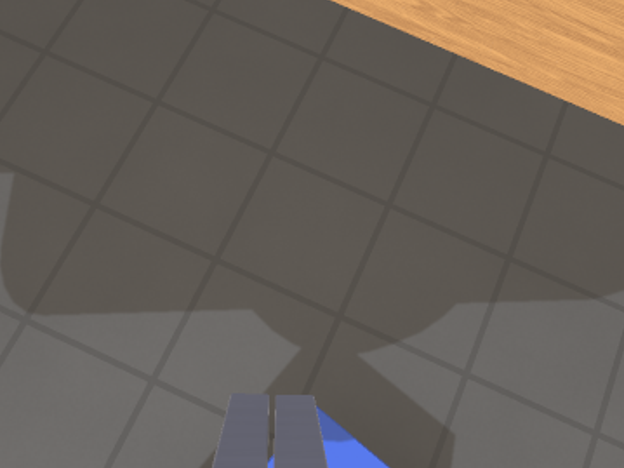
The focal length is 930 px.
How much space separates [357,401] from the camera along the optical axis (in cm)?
19.8

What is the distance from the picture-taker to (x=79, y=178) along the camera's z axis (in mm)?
211

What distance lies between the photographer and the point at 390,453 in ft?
0.640

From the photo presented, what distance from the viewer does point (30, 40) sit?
0.732 ft

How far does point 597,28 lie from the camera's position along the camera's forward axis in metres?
1.258

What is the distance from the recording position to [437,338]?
0.206m

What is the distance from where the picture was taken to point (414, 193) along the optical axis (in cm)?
22.0
